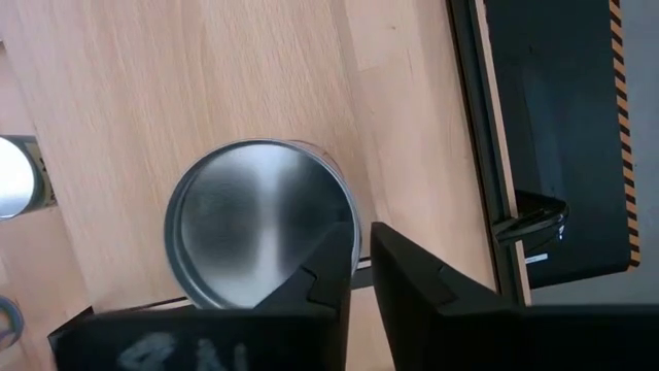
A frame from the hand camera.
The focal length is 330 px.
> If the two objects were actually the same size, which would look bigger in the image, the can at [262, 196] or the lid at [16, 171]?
the can
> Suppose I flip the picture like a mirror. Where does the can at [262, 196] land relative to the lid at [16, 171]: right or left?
left
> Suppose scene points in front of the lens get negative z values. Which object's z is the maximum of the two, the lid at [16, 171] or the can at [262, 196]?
the can
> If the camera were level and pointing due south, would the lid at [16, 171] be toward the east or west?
east
